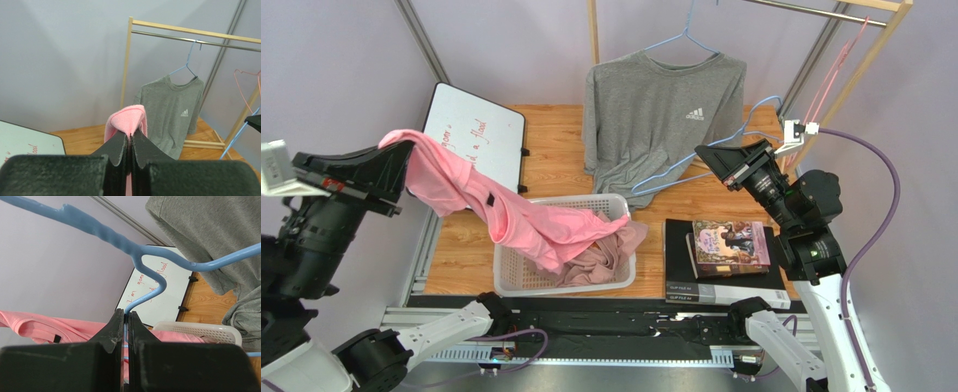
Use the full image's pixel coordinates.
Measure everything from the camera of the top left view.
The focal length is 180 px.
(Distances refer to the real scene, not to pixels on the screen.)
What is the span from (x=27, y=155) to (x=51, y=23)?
74.4cm

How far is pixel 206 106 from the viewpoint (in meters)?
1.208

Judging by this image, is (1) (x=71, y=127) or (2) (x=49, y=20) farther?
(1) (x=71, y=127)

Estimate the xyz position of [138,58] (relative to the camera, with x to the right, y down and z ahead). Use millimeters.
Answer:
(39, -197, 883)

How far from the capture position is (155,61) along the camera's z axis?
36.81 inches

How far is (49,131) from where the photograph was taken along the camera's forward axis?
925 mm

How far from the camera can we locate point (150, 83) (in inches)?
25.26

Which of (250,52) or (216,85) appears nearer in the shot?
(250,52)

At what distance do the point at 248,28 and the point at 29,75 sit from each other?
3.511 feet

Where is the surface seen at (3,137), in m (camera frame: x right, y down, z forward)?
(-0.460, 0.141, 0.632)

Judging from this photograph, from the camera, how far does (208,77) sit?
1.136 meters

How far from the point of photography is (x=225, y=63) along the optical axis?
1029 mm

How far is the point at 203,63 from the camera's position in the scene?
41.10 inches

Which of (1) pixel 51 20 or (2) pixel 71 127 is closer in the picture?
(1) pixel 51 20

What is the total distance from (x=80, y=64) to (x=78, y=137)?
14.90 inches

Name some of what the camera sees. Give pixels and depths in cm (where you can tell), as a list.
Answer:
- wooden rack (208, 34): 64.5 cm
- empty pink hanger (249, 88)
- pink fabric (128, 118): 12.0 cm

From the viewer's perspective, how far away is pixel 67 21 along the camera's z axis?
2.224 feet

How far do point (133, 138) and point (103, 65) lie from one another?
2.524 feet
